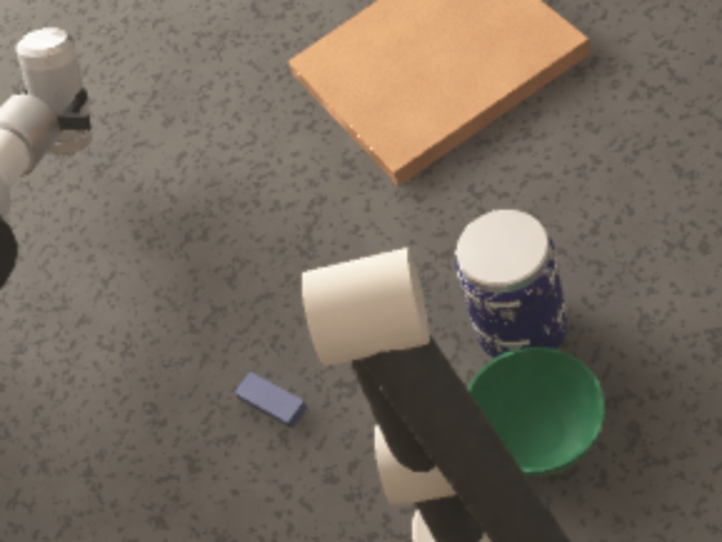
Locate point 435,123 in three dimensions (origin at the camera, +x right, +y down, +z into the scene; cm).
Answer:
(7.8, -15.5, 130.1)

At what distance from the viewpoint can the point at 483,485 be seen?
2.702 ft

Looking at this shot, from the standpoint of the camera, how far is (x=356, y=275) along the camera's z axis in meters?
0.749

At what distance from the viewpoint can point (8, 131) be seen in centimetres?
118.8

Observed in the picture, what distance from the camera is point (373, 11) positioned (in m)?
1.416

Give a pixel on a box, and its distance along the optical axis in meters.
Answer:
(438, 61), 1.349 meters

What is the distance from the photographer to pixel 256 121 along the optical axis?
1.401m

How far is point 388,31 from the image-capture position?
4.570 ft

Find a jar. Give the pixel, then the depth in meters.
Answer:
(510, 283), 1.032 meters

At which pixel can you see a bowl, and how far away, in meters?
(540, 408), 1.112 meters

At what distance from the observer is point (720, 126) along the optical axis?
1242 millimetres

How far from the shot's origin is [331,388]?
1180 mm
